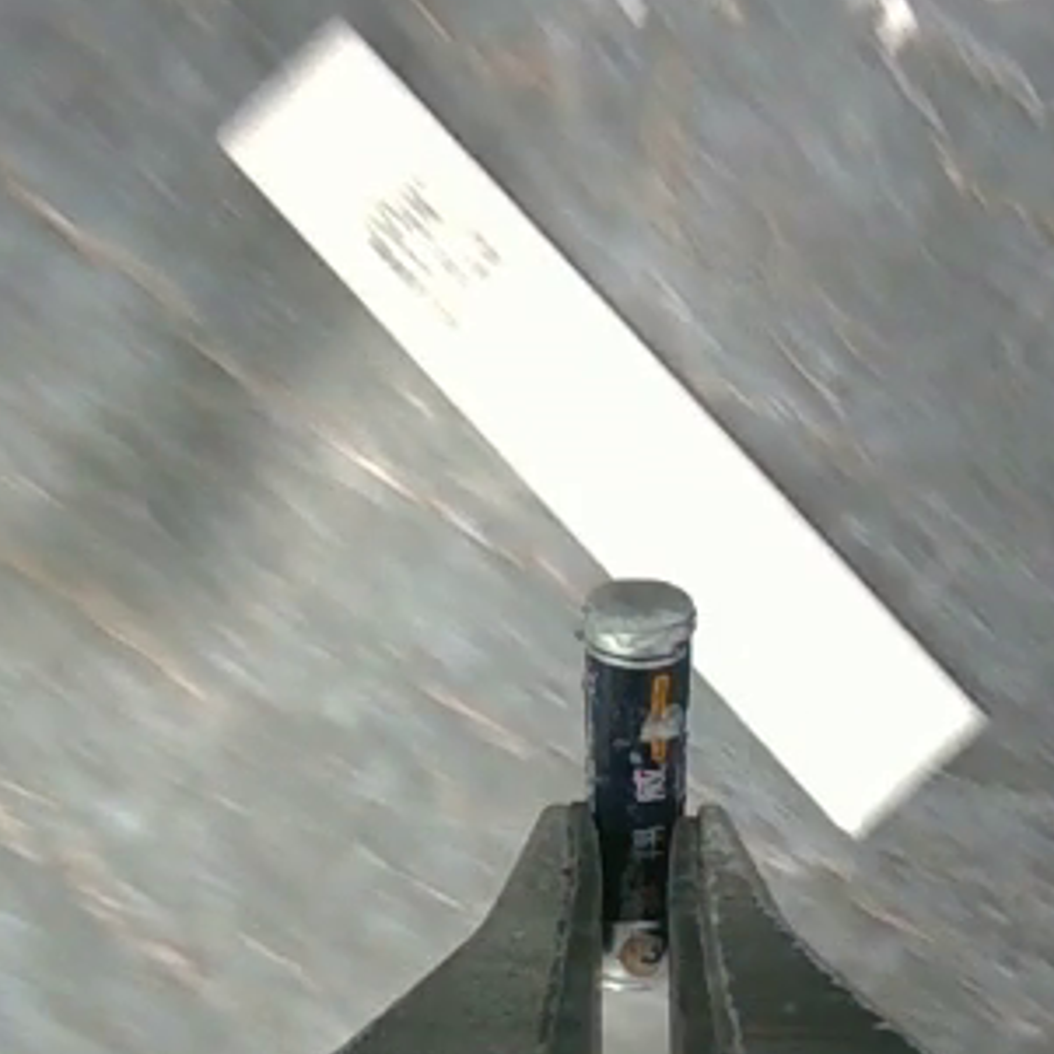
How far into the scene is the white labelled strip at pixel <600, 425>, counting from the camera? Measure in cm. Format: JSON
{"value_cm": 24.3}
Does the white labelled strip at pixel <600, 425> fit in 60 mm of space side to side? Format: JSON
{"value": true}
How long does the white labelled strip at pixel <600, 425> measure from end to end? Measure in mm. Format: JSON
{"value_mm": 156}
